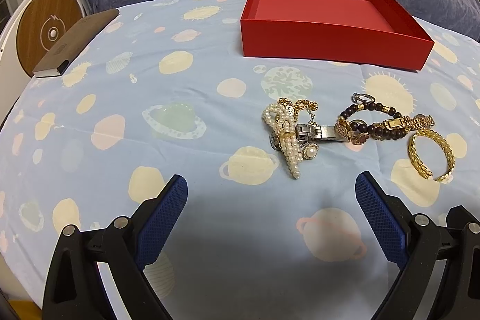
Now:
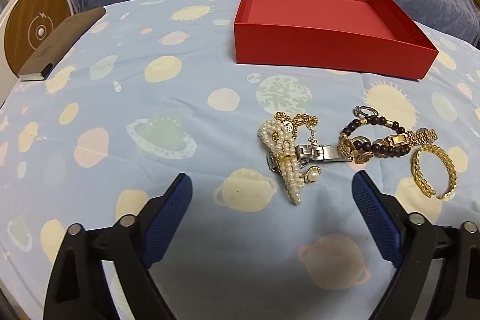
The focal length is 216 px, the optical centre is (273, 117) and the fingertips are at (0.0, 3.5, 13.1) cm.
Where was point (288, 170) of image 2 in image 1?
[287, 145]
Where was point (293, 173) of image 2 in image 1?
[292, 148]
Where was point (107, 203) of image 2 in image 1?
[121, 181]
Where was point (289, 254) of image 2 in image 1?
[288, 225]
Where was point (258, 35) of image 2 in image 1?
[263, 30]
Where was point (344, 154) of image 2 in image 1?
[341, 133]
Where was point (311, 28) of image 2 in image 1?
[314, 23]
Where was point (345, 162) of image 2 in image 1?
[342, 142]
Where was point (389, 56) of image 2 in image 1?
[388, 48]
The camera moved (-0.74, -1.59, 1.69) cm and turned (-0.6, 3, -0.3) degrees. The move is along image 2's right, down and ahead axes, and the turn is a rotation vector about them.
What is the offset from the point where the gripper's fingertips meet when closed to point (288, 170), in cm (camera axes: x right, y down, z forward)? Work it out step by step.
In image 1: (287, 145)
Lens distortion: small
With the camera's turn undone = (287, 145) rotated by (0.6, -3, 0.3) degrees = (276, 143)
Parallax in y = 143 - 170 = -27 px
Pixels from centre = 143 - 117 = 26 px
Depth = (focal length × move down - pixels from centre × move ahead) / parallax = (216 × (-1.59) - 26 × 1.69) / (-27) = (-343.44 - 43.94) / (-27) = -387.38 / (-27) = 14.3 cm
Right of the camera = (x - centre x) × depth / focal length = (288 - 273) × 14.3 / 216 = 1.0 cm
Down from the camera = (y - centre y) × depth / focal length = (170 - 117) × 14.3 / 216 = 3.5 cm
From the fingertips = (right, down, depth) - fingertips = (1.0, 3.5, 14.3) - (0.0, 3.5, 13.1) = (1.0, 0.0, 1.2) cm
Between the fingers? maybe
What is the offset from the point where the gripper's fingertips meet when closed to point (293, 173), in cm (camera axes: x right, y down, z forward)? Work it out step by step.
In image 1: (292, 148)
Lens distortion: too large to triangulate
Depth by eye ≈ 14.0 cm
Right of the camera = (x - centre x) × depth / focal length = (293 - 273) × 14.0 / 216 = 1.3 cm
Down from the camera = (y - centre y) × depth / focal length = (173 - 117) × 14.0 / 216 = 3.6 cm
From the fingertips = (right, down, depth) - fingertips = (1.3, 3.6, 14.0) - (0.0, 3.5, 13.1) = (1.3, 0.1, 0.9) cm
Between the fingers? maybe
